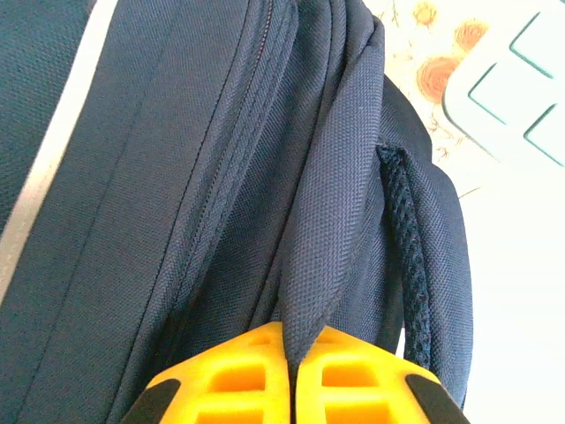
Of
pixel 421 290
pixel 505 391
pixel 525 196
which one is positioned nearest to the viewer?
pixel 421 290

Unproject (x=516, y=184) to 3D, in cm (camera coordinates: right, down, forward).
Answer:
(14.7, -1.8, 21.7)

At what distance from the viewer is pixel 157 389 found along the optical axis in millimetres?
61

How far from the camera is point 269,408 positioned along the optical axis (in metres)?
0.055

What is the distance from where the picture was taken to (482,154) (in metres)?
0.223

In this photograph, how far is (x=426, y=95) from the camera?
0.233 metres

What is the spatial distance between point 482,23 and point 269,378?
0.925 ft

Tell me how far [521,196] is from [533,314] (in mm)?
72

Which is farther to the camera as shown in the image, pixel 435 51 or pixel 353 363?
pixel 435 51

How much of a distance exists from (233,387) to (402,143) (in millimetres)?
94

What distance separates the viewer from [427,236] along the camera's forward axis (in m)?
0.115

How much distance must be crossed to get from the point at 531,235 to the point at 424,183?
0.454ft

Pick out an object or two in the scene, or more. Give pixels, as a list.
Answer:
- mesh-edged strap [406, 265]

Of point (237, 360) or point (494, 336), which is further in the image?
point (494, 336)

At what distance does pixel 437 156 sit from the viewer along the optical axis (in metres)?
0.224

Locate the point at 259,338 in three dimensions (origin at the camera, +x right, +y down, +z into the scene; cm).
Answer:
(-0.6, 3.0, 8.1)

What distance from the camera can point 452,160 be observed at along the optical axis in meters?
0.223

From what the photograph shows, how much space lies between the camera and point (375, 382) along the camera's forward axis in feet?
0.212
